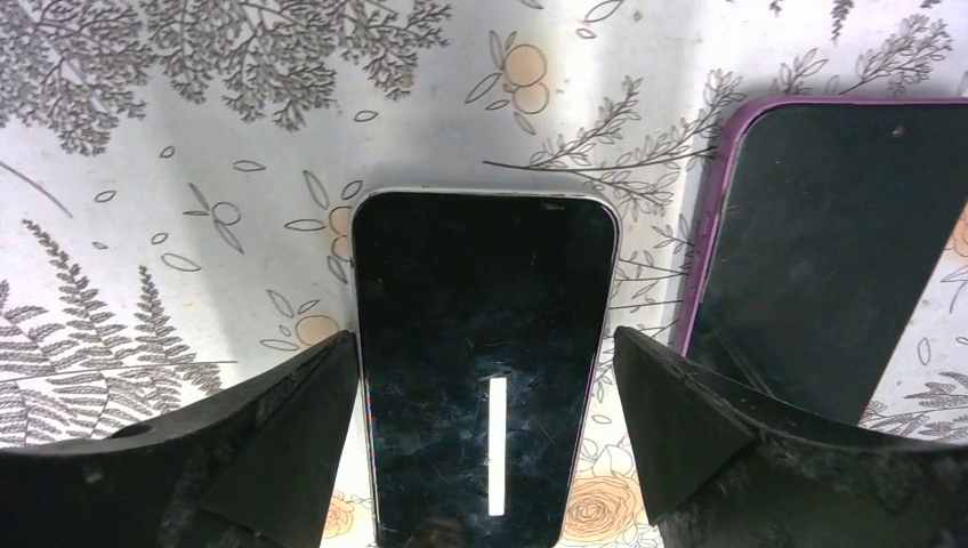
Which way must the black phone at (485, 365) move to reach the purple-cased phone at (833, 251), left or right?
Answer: Right
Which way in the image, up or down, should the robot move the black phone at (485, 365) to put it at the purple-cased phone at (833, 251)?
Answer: Up
